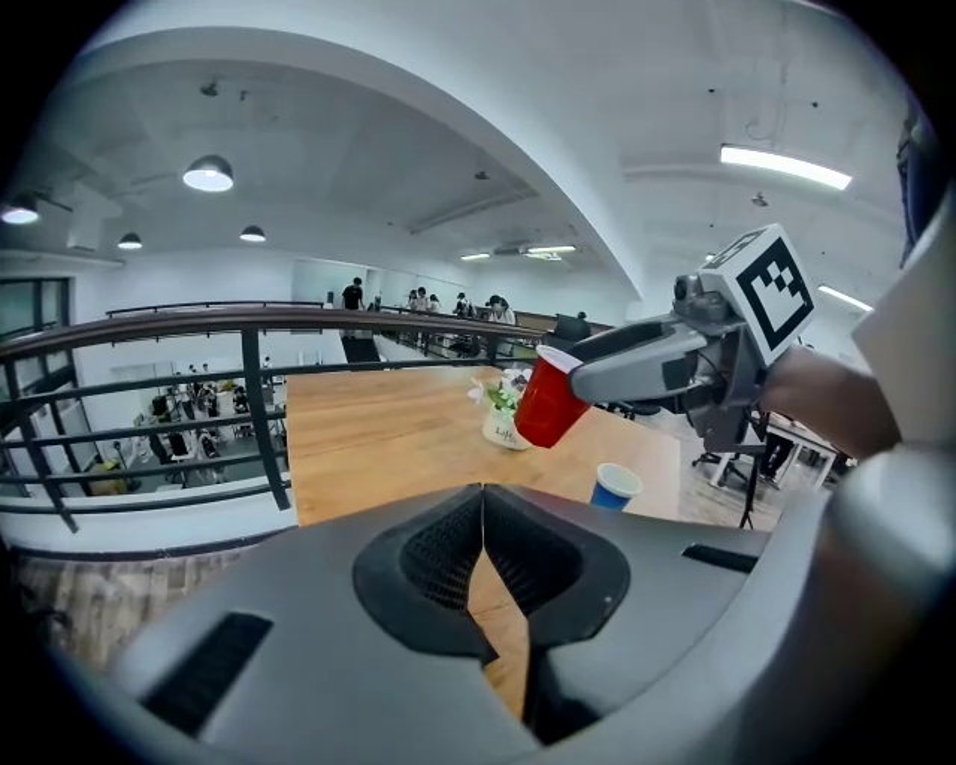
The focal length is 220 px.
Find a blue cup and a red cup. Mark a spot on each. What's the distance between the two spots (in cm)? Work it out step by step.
Blue cup: at (622, 481), depth ≈ 31.4 cm
Red cup: at (548, 407), depth ≈ 17.6 cm
Offset in the image plane ≈ 22.8 cm
Depth offset = 31.4 - 17.6 = 13.8 cm
Total distance = √(offset in the image plane² + depth offset²) = √(22.8² + 13.8²) = 26.7 cm
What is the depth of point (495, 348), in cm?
151.5
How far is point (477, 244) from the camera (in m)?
5.693
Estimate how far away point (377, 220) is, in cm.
459.5
